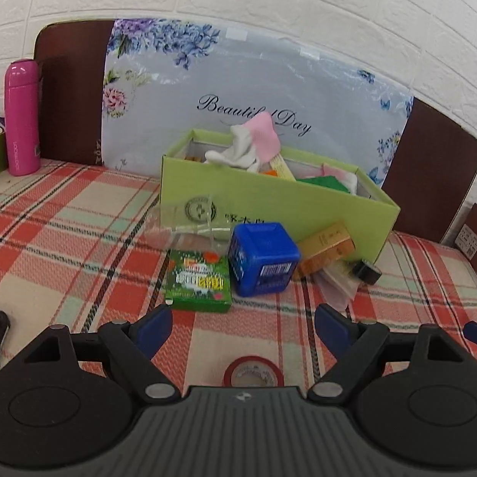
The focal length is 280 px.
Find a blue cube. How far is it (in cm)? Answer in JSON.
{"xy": [262, 255], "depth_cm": 25.5}
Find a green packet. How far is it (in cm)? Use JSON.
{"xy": [197, 277], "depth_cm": 26.4}
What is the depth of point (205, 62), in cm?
34.7
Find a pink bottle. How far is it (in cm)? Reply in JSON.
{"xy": [16, 134], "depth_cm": 32.9}
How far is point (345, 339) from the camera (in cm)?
10.4
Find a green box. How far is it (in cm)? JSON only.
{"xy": [243, 196], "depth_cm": 29.9}
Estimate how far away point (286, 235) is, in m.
0.284
